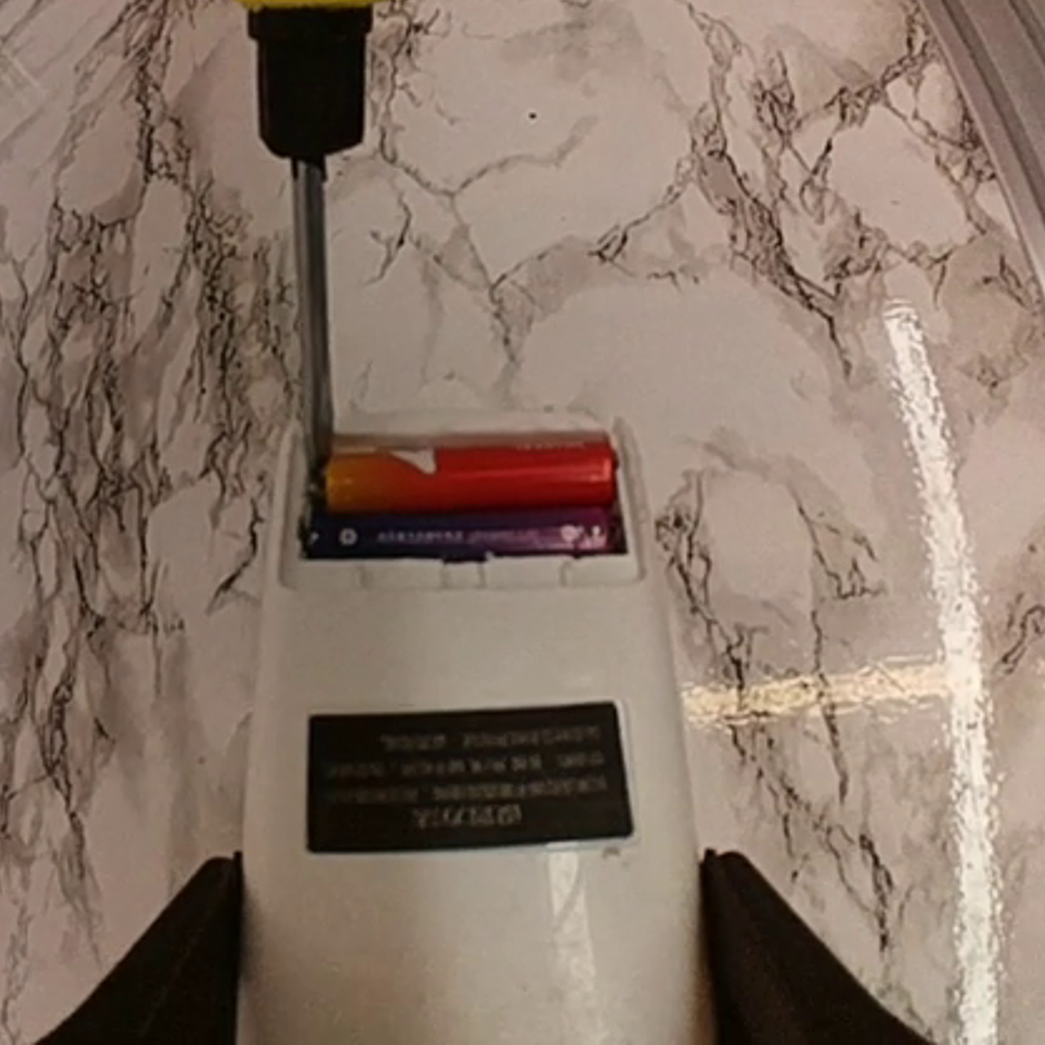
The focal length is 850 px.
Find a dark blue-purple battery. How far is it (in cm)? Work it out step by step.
Location: (580, 530)
Opposite edges: (306, 537), (619, 532)
Apparent size = sqrt((619 - 306)**2 + (537 - 532)**2) = 313 px
True size ~ 4.3 cm
Distance from the camera = focal length * true size / apparent size = 850 * 4.3 / 313 = 11.7 cm
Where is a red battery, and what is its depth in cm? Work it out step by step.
Location: (507, 474)
Opposite edges: (326, 481), (614, 470)
Apparent size = sqrt((614 - 326)**2 + (481 - 470)**2) = 288 px
True size ~ 4.2 cm
Distance from the camera = focal length * true size / apparent size = 850 * 4.2 / 288 = 12.4 cm
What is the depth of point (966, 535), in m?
0.193
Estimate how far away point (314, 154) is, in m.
0.094
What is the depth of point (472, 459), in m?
0.123
